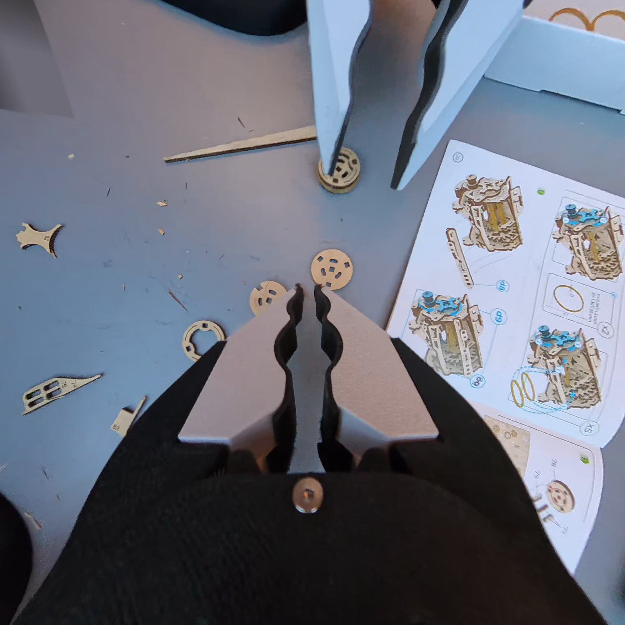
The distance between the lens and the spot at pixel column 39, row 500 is 15 centimeters.
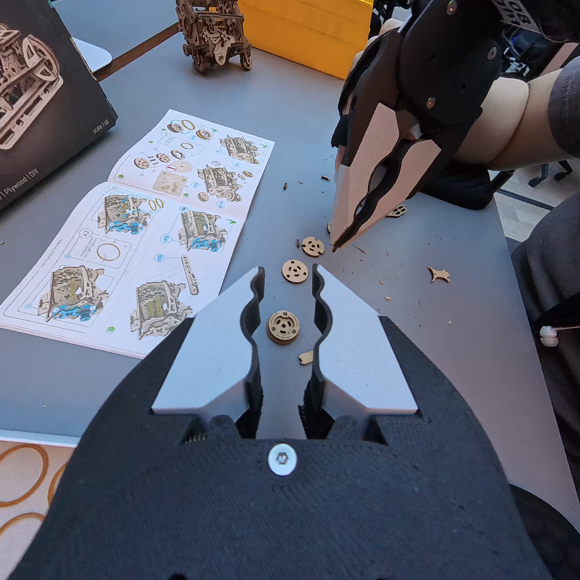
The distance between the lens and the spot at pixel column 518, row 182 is 200 centimeters.
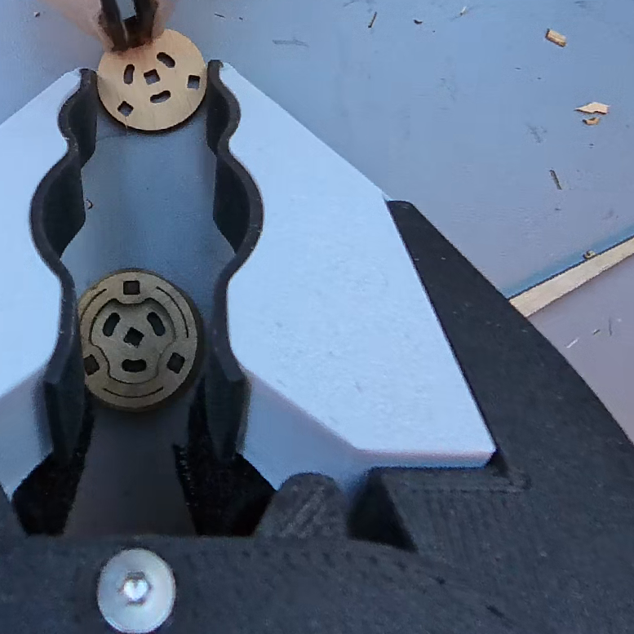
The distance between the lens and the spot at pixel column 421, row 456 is 7 centimeters.
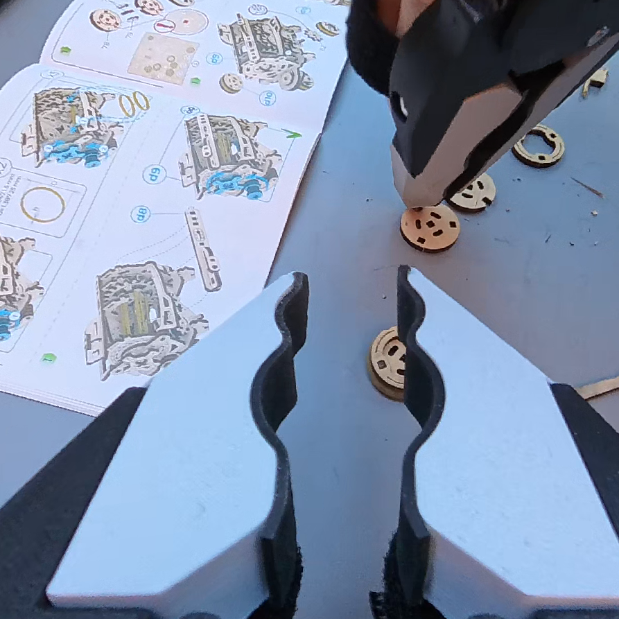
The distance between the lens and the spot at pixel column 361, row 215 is 24 centimeters.
